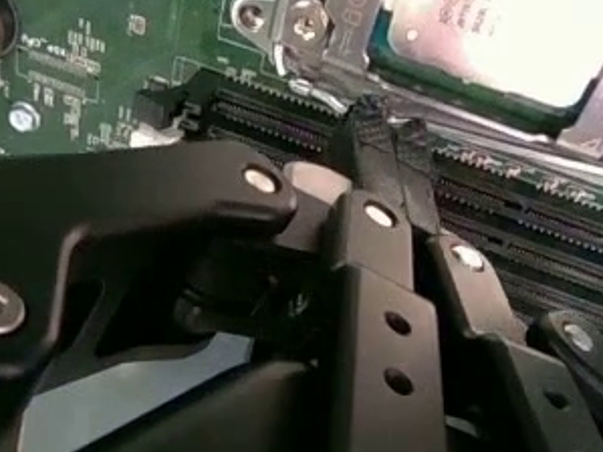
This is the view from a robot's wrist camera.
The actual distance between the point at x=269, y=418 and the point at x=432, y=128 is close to 10 centimeters.
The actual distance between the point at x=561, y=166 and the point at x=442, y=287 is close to 6 centimeters.
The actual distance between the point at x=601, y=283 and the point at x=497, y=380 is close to 9 centimeters.
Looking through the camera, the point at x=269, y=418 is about 8 centimeters away.
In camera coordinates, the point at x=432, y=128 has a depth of 17 centimeters.
